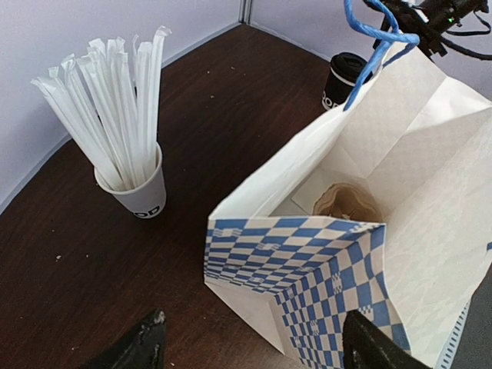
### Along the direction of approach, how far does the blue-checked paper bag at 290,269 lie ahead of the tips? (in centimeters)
6.9 centimeters

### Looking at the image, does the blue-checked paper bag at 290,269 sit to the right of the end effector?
yes

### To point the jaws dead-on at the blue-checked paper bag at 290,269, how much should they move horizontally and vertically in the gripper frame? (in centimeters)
2.4 centimeters to the right, 3.0 centimeters down

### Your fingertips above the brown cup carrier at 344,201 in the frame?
no

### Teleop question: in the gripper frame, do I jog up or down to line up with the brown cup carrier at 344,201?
down

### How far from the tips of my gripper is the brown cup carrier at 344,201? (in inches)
13.0 inches

